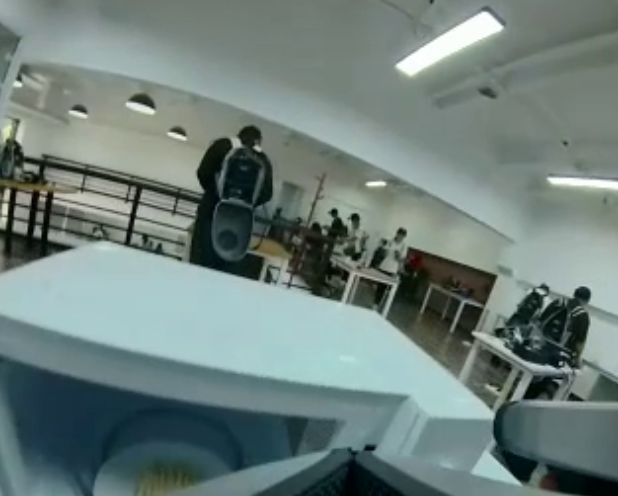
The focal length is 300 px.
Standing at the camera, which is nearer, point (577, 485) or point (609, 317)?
point (577, 485)

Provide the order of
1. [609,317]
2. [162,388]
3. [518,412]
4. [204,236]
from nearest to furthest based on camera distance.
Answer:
[518,412]
[162,388]
[204,236]
[609,317]

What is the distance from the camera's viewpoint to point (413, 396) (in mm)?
202

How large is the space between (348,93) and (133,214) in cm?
297.9

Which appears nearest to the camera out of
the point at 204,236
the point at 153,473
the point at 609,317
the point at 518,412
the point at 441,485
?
the point at 441,485

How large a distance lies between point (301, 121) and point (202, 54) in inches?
55.53

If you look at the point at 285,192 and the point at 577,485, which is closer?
the point at 577,485

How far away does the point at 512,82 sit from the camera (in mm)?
2732

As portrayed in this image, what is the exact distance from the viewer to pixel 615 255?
301.0 centimetres

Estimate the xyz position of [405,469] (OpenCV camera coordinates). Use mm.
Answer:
(29, 70, 75)

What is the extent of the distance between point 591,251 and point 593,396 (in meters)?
2.177

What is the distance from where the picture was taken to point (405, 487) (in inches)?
2.53

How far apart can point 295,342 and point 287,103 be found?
12.663 feet

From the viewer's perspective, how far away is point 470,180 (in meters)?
4.325

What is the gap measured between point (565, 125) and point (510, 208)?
193.9 centimetres

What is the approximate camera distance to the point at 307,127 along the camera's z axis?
3.748m

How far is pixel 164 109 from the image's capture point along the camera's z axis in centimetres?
405.0

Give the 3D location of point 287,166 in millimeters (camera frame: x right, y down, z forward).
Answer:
(-349, -1274, 4763)

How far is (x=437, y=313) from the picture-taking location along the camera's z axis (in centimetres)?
512.5

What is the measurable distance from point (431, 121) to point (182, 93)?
10.628 ft

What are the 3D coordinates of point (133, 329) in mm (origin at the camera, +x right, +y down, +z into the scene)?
(-121, 51, 188)

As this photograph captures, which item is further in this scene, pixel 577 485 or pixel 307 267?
pixel 307 267

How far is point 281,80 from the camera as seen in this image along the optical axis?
11.571ft
